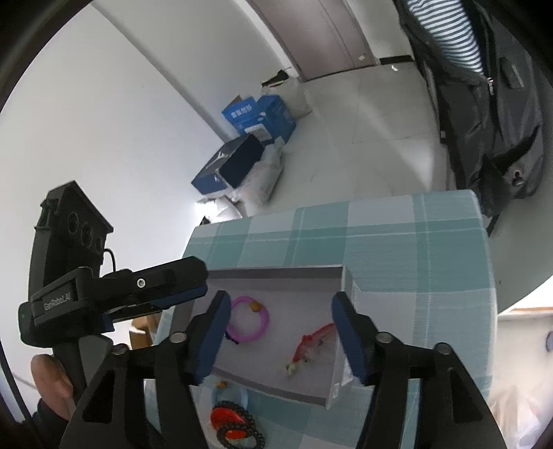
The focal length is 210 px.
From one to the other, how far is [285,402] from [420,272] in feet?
0.57

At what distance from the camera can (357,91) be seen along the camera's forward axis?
4.047 feet

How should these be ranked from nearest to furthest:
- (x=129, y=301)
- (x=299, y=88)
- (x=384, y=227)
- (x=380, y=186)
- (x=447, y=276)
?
(x=129, y=301) → (x=447, y=276) → (x=384, y=227) → (x=380, y=186) → (x=299, y=88)

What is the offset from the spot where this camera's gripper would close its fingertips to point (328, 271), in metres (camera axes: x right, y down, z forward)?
(0.032, -0.014, 0.021)

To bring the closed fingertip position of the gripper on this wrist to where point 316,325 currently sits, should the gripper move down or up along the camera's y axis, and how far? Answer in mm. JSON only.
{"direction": "down", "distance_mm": 43}

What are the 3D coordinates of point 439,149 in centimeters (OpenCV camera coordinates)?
(66.7, -38.4, 66.9)

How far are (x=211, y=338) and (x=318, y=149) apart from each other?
1.13 metres

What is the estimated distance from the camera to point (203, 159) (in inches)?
42.89

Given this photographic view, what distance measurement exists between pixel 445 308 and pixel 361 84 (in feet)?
5.86

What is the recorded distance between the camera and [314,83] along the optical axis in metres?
1.68

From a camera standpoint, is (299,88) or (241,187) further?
(299,88)

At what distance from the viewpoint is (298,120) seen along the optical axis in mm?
1350

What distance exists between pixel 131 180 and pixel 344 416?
108.3 centimetres

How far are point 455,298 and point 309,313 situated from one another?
138mm

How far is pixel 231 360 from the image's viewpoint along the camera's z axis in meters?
0.21

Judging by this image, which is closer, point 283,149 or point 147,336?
point 147,336

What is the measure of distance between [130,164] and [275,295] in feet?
3.19

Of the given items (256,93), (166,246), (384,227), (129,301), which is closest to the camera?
(129,301)

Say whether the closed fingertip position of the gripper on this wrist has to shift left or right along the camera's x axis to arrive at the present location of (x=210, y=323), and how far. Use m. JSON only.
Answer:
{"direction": "left", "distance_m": 0.034}

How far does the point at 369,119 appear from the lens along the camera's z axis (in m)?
0.99

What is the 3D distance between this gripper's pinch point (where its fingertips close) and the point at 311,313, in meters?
0.08

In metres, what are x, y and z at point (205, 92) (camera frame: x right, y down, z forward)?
(-0.488, -0.926, 1.044)

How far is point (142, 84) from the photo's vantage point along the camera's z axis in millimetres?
692

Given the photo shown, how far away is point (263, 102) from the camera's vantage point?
1.09m

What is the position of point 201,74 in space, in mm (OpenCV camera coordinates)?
(-520, -1058, 985)

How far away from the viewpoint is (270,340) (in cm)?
20.0
